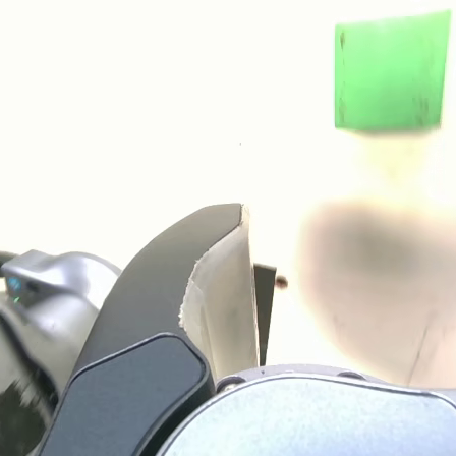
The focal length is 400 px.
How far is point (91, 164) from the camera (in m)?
0.256
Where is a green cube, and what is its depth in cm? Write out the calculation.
Location: (390, 60)
Edge pixels: (335, 71), (444, 71)
Apparent span = 444 - 335 = 109 px
Real span ~ 3.9 cm
Depth = focal length * real span / apparent span = 400 * 3.9 / 109 = 14.3 cm
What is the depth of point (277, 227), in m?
0.231
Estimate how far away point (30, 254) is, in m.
0.296
